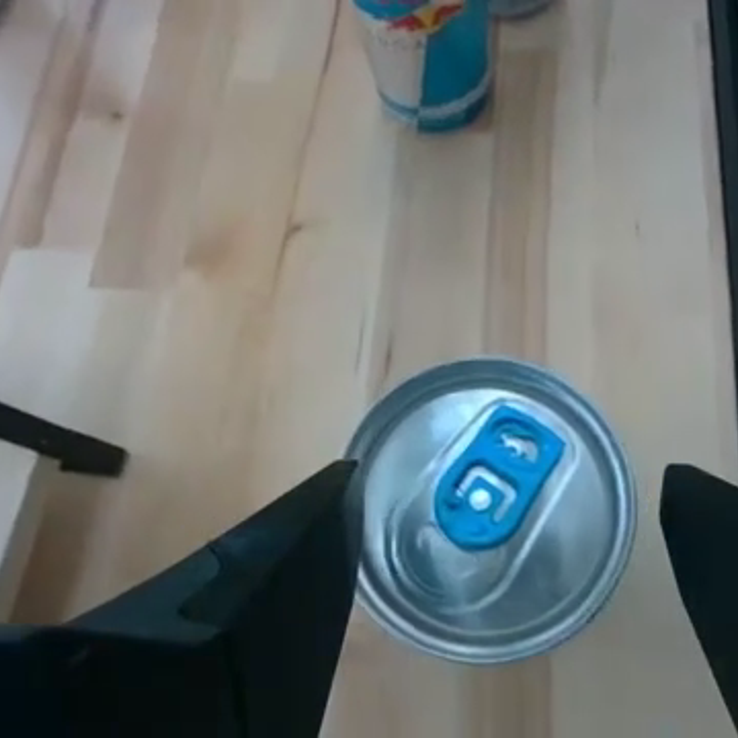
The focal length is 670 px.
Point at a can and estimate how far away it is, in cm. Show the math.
Pixel: (495, 480)
Edges: (482, 360), (504, 661)
Size in pixels = √((504 - 482)² + (661 - 360)²) = 302 px
Physical size ≈ 5.1 cm
Distance from the camera = focal length × physical size / size in pixels = 670 × 5.1 / 302 = 11.3 cm
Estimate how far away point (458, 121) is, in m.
0.29
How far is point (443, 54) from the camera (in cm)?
25.4
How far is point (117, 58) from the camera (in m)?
0.34
